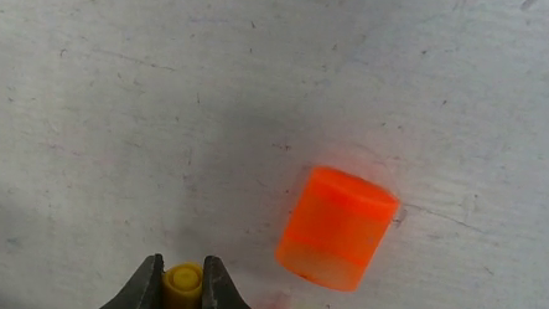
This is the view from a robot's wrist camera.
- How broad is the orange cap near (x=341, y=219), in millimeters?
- Roughly 25 millimeters.
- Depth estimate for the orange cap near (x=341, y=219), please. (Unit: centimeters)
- Roughly 13.6 centimeters.
